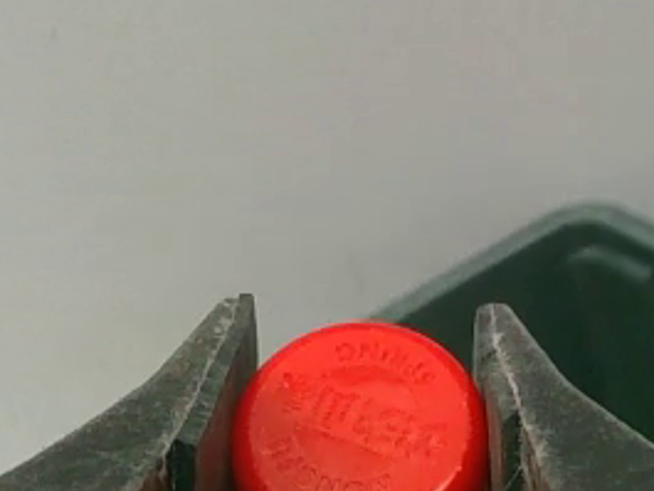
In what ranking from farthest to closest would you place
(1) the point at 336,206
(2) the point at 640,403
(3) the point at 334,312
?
1. (3) the point at 334,312
2. (1) the point at 336,206
3. (2) the point at 640,403

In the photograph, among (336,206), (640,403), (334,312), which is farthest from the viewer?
(334,312)

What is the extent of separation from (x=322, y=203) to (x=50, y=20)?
131mm

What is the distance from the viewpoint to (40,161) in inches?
16.89

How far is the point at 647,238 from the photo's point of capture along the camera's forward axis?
0.334 meters

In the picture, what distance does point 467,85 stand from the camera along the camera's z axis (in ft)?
1.225

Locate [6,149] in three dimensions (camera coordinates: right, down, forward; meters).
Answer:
(-0.137, -0.042, 0.429)

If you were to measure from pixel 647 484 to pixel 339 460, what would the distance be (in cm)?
3.9

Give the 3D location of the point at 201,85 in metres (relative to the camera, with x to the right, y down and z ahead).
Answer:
(-0.050, -0.065, 0.395)

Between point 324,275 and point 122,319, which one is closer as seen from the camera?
point 324,275

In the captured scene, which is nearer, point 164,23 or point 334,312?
point 164,23

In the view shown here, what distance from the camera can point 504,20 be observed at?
1.171 feet

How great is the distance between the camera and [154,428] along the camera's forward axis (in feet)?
0.327

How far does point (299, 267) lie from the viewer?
0.436 meters

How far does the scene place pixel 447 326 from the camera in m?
0.362

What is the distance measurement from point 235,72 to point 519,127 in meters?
0.115

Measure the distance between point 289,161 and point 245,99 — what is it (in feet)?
0.105

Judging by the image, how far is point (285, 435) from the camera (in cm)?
11.1

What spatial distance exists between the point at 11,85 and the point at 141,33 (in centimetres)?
6.4

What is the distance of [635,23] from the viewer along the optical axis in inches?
13.65

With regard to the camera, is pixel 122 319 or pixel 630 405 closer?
pixel 630 405

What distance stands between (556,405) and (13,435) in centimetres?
48.2

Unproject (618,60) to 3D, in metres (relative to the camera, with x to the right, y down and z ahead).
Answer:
(0.110, -0.070, 0.355)
